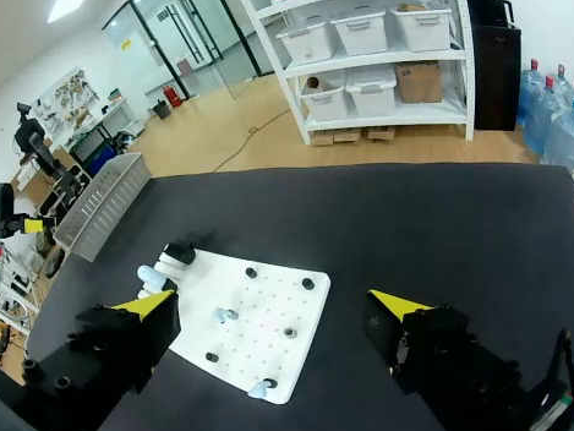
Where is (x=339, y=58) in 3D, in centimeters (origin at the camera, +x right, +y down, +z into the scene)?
(30.0, -87.6, 123.7)

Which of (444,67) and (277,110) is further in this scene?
(277,110)

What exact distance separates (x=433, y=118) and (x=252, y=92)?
7.690ft

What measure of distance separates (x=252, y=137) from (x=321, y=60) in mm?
1043

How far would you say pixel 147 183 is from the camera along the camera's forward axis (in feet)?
2.15

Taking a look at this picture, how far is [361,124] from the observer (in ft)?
5.00

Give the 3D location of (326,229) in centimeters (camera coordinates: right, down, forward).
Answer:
(5.2, 1.9, 34.2)

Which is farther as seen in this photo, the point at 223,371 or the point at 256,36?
the point at 256,36

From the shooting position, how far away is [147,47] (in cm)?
319.2

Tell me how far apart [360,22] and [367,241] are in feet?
4.14

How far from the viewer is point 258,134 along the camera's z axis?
2.19 meters

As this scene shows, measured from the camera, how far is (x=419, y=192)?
1.049 ft

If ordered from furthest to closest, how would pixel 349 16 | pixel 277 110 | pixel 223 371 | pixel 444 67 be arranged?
pixel 277 110 → pixel 444 67 → pixel 349 16 → pixel 223 371

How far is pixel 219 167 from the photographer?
2.06 m

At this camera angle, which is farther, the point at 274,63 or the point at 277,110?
the point at 277,110

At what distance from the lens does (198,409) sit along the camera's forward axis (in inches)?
9.12

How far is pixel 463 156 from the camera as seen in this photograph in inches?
48.11

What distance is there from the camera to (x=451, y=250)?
253 millimetres

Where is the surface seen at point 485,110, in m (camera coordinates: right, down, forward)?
(1.235, -0.629, 1.155)

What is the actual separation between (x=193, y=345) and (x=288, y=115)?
7.292 feet

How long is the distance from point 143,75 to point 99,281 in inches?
184.58

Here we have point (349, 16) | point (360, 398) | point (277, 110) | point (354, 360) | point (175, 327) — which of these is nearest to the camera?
point (175, 327)

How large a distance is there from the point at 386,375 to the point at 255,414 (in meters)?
0.14
